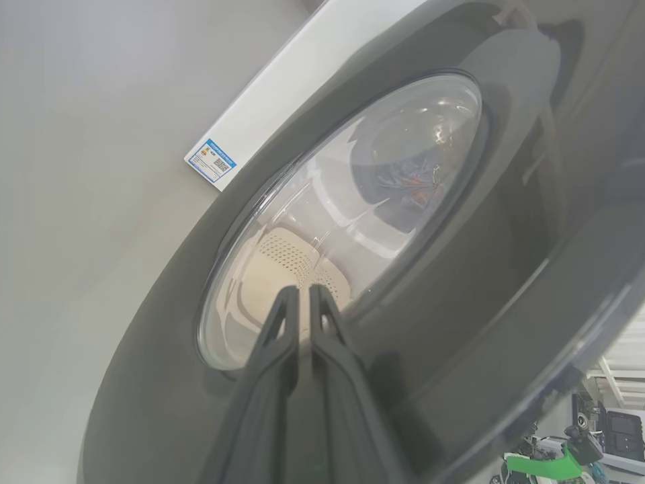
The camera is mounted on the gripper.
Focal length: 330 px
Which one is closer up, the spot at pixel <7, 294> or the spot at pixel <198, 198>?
In the comparison between the spot at pixel <7, 294> and the spot at pixel <198, 198>, the closer to the camera is the spot at pixel <7, 294>.

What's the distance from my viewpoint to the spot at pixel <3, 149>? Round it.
The range from the camera to the spot at pixel <3, 149> is 0.53 meters.

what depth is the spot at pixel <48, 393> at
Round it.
In this image, the depth of the spot at pixel <48, 393> is roughly 0.46 meters.

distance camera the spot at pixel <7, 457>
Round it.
The range from the camera to the spot at pixel <7, 457> is 0.41 meters.

